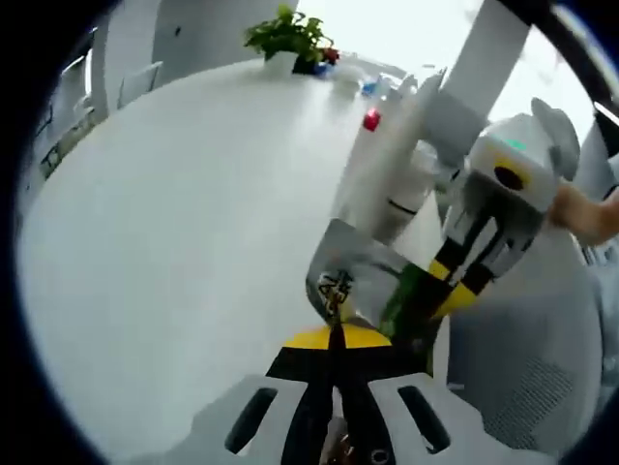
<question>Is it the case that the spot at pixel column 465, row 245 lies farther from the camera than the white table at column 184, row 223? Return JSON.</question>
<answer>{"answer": false}</answer>
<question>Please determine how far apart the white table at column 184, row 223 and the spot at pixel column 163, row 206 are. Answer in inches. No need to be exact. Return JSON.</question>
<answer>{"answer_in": 2}</answer>
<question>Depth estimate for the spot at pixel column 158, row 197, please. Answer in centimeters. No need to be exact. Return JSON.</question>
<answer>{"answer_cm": 20}</answer>
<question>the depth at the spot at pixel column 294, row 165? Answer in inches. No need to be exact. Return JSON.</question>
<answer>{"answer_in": 11}</answer>
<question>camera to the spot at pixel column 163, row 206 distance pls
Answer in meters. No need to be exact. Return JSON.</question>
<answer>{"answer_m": 0.19}</answer>
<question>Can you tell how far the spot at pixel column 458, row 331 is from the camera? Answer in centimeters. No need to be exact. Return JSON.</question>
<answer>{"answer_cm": 19}</answer>
